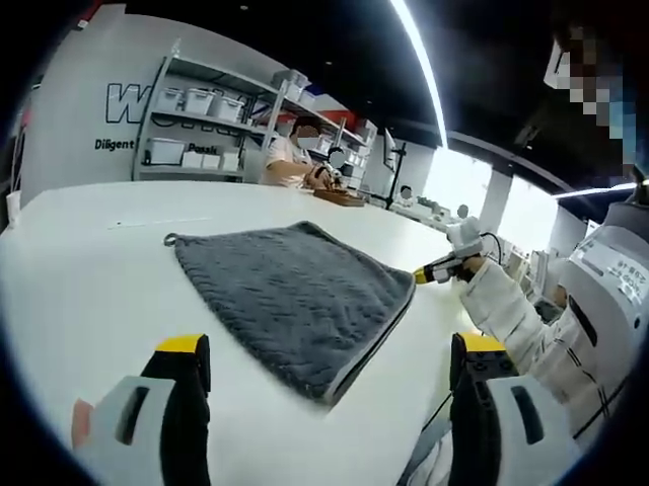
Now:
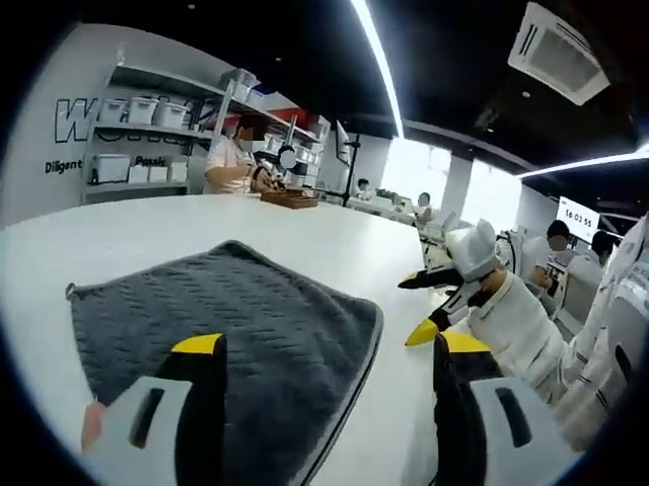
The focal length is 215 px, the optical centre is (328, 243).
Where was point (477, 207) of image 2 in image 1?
[513, 223]
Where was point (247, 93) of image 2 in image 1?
[300, 93]
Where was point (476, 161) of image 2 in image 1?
[515, 177]
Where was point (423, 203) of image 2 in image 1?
[461, 214]
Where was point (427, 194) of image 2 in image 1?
[466, 207]
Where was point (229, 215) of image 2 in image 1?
[291, 204]
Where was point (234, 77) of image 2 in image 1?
[287, 77]
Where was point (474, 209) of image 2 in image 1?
[509, 225]
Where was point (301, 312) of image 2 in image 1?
[360, 271]
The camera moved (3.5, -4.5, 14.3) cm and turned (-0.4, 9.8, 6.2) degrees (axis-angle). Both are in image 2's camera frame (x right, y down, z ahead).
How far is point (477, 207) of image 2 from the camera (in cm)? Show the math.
In image 1: (513, 223)
Lens distortion: too large to triangulate
Estimated depth ≈ 473.8 cm
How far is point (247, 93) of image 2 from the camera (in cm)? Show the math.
In image 1: (300, 93)
Lens distortion: too large to triangulate
Estimated depth ≈ 253.2 cm
